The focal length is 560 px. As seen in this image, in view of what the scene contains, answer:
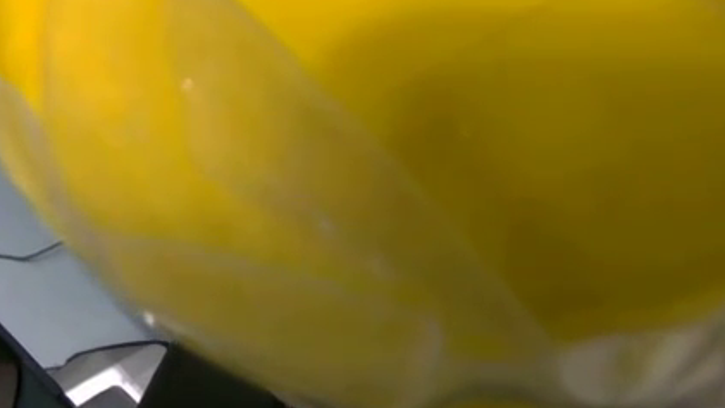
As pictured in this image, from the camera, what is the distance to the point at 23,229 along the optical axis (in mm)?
1249

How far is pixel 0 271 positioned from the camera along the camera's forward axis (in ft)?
4.003

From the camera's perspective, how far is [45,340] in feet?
3.829

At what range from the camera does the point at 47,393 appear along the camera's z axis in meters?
0.361
